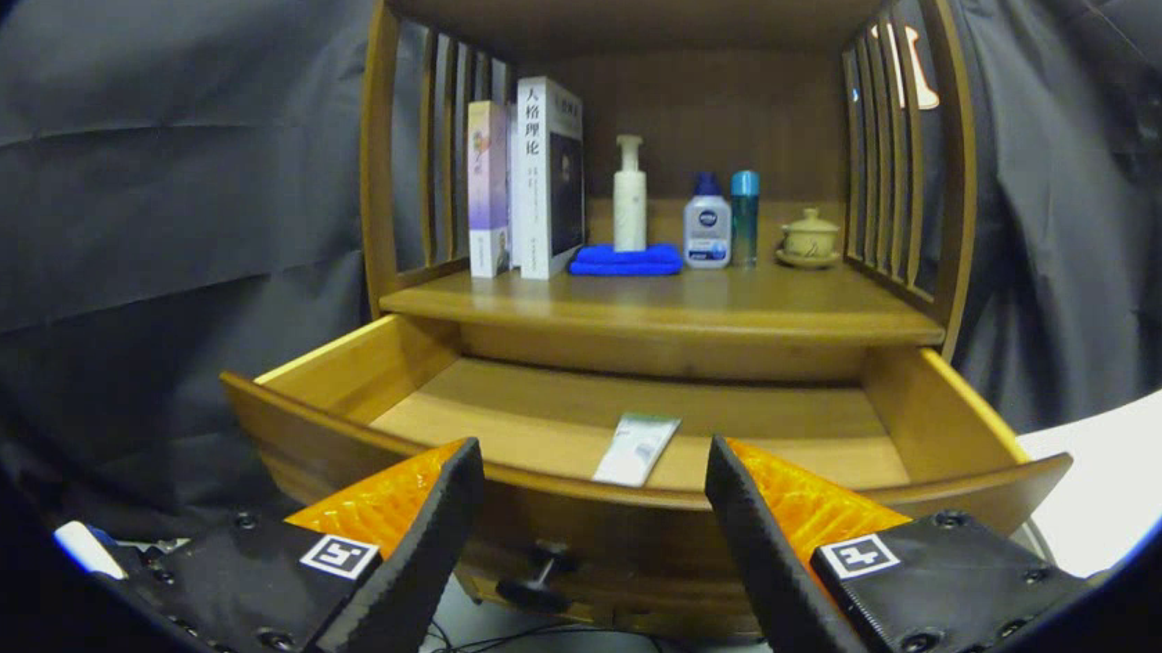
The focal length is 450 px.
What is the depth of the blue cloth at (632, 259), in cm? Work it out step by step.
Physical size ≈ 12.6 cm
Edges: (572, 259), (680, 259)
Size in the image = 680 - 572 = 108 px
Depth = focal length * physical size / size in the image = 450 * 12.6 / 108 = 52.5 cm
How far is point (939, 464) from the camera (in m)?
0.22
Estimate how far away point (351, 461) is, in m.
0.19
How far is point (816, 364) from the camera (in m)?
0.43
